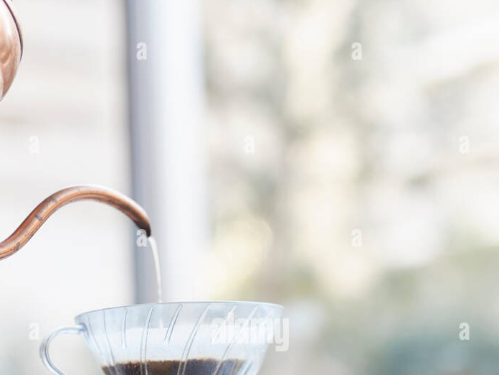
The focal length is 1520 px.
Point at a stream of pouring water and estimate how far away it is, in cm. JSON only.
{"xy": [156, 267], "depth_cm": 84.3}
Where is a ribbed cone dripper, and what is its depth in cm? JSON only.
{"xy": [182, 368], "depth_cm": 84.0}
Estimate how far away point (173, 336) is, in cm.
83.8
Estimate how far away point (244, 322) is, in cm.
85.1
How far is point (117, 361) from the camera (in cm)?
85.7
